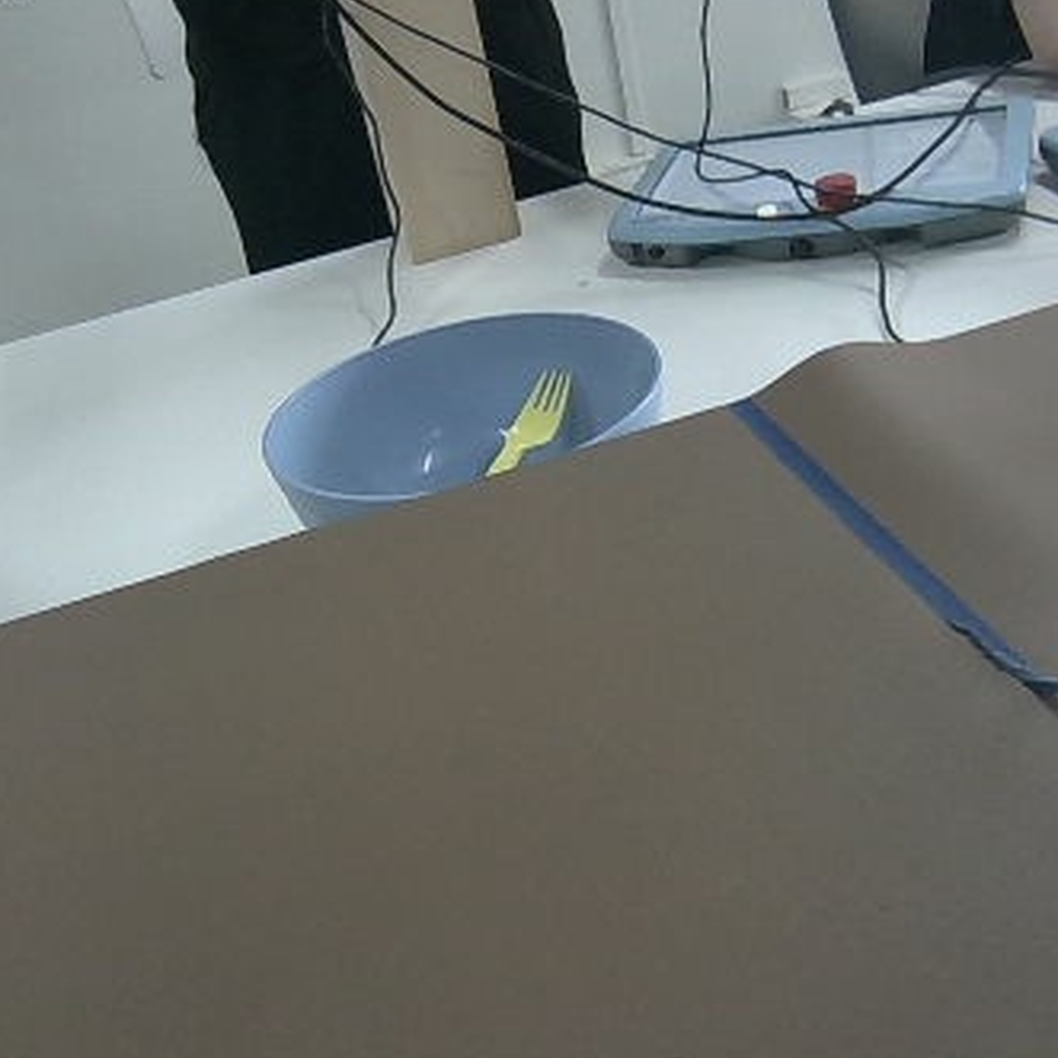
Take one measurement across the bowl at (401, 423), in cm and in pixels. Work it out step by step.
Real span ≈ 19.6 cm
Edges: (266, 462), (651, 343)
Span in the image = √((651 − 266)² + (462 − 343)²) = 403 px
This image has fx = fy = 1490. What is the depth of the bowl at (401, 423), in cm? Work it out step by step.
Depth = focal length × real span / span in the image = 1490 × 19.6 / 403 = 72.5 cm
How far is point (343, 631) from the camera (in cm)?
54.4
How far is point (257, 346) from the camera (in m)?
1.101
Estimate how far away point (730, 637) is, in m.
0.493
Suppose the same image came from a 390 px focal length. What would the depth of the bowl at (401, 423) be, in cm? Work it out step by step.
Depth = focal length × real span / span in the image = 390 × 19.6 / 403 = 19.0 cm
